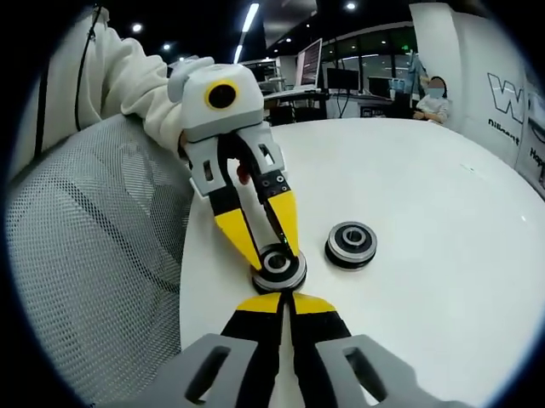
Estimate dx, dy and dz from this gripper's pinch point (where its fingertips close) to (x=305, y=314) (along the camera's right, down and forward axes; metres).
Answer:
(0.009, -0.009, -0.047)

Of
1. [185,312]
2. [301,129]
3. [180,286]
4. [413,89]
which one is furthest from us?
[413,89]

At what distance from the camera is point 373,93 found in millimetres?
2343

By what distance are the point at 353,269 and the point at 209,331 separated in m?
0.125

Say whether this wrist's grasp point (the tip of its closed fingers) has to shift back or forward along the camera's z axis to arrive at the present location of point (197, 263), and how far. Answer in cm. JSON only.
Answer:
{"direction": "forward", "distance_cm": 3.4}

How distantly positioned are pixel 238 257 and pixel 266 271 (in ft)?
0.151

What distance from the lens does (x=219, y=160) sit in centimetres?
15.4

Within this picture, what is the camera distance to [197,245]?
0.590 feet

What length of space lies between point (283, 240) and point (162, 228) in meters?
0.167

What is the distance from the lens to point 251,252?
0.122 metres

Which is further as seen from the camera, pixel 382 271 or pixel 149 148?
pixel 149 148

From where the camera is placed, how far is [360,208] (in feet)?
0.639

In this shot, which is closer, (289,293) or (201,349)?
(201,349)

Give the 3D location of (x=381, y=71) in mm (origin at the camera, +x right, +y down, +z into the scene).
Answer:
(2023, -2756, 2384)

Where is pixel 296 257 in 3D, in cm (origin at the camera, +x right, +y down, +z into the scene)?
(1.3, 3.5, 13.0)

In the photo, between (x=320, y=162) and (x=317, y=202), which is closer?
(x=317, y=202)

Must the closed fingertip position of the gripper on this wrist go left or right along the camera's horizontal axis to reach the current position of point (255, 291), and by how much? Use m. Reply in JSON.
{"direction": "left", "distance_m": 0.024}

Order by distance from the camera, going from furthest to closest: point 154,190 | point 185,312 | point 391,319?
point 154,190 → point 185,312 → point 391,319

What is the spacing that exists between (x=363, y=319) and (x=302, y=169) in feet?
0.773

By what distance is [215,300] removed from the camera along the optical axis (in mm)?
127

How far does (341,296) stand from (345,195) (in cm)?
13.3

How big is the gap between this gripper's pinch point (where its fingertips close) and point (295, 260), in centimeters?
2.5

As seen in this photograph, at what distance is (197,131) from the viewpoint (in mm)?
141

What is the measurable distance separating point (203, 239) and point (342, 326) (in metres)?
0.167

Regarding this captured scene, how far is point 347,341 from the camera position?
0.052 m

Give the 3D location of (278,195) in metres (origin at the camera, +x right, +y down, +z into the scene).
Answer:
(-0.001, -0.010, 0.137)

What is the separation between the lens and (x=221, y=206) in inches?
5.11
